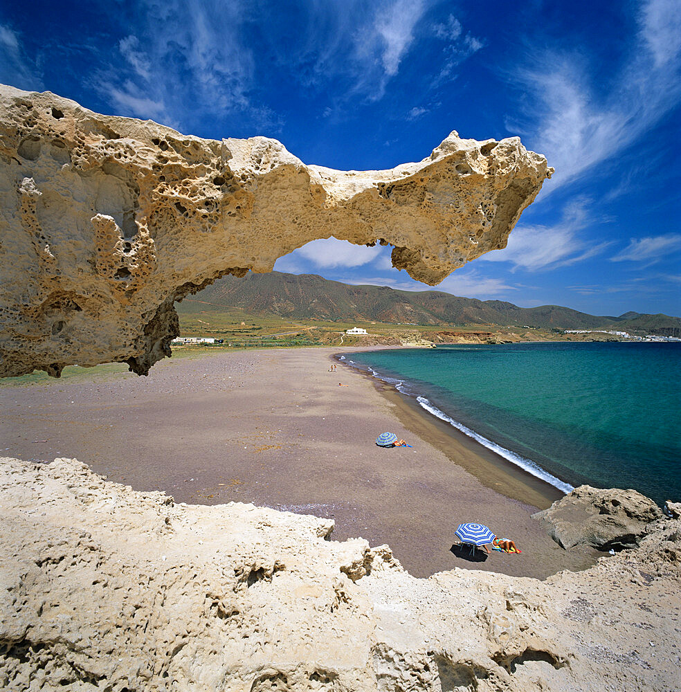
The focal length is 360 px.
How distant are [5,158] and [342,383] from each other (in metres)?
31.9

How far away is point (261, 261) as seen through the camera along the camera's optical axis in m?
6.31

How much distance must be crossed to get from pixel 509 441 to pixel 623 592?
15224mm

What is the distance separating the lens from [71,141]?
174 inches

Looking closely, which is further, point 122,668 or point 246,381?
point 246,381

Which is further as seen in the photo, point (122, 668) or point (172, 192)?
point (172, 192)

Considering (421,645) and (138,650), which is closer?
(138,650)

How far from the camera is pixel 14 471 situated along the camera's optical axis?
15.1 feet

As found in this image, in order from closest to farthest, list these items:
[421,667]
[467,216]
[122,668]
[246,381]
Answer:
[122,668]
[421,667]
[467,216]
[246,381]

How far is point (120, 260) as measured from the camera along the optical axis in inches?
194

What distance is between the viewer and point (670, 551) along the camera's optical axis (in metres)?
6.19

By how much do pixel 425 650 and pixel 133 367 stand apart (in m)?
5.87

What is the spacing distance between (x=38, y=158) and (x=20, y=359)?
9.24 feet

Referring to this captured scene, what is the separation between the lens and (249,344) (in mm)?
79062

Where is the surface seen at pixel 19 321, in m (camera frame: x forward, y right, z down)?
(4.92, -4.39, -0.34)

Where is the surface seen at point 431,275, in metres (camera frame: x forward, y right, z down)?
(6.92, 1.75, -1.35)

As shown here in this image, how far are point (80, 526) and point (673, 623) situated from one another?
7.38 m

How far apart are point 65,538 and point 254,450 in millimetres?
12140

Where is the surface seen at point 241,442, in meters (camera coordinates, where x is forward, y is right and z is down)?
(15.88, -4.36, 4.27)

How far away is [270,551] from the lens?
396cm

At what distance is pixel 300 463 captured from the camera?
13867 millimetres

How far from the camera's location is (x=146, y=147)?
4.84m

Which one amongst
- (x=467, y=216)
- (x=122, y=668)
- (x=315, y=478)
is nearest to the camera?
(x=122, y=668)
